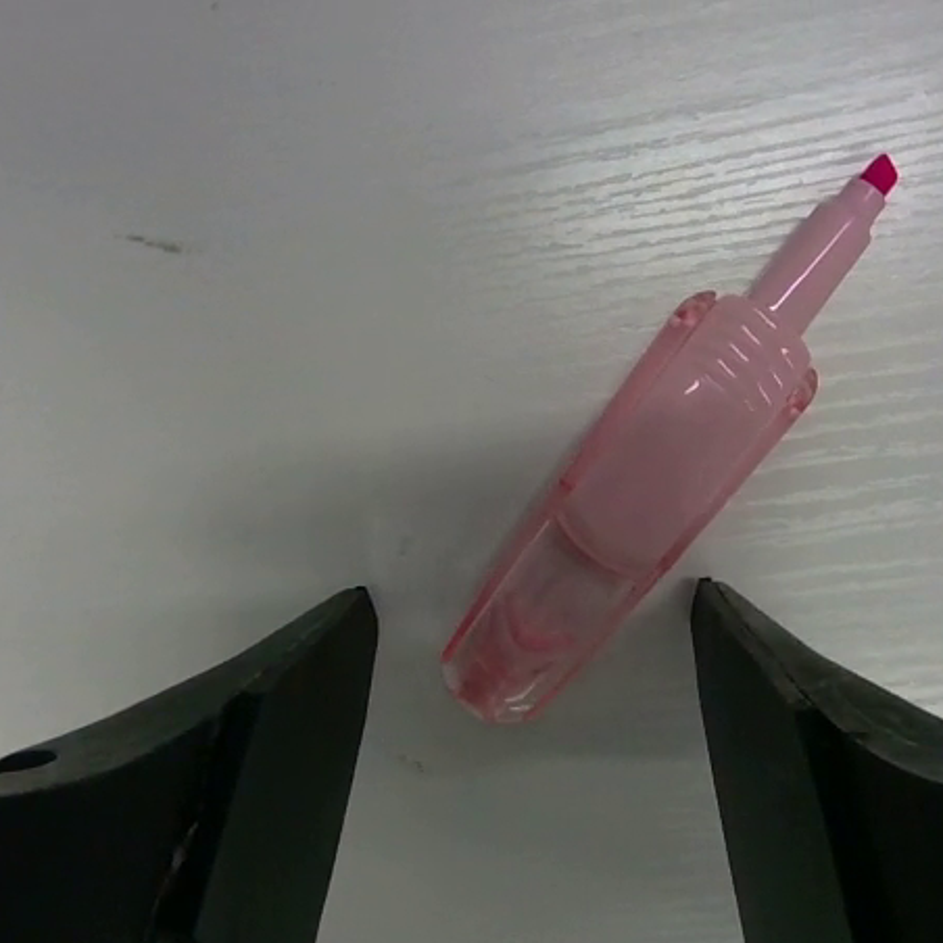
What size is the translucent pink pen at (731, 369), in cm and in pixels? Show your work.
True size ≈ 12.1 cm
Endpoints: (464, 704), (894, 167)
Size in the image = √((894 − 464)² + (704 − 167)²) = 688 px
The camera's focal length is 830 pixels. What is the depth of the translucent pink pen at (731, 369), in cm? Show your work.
Depth = focal length × true size ÷ size in the image = 830 × 12.1 ÷ 688 = 14.6 cm
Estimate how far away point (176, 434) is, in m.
0.153
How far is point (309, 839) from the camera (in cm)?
11.2
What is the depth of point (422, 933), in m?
0.166
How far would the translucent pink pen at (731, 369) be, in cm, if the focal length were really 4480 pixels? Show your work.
Depth = focal length × true size ÷ size in the image = 4480 × 12.1 ÷ 688 = 78.8 cm
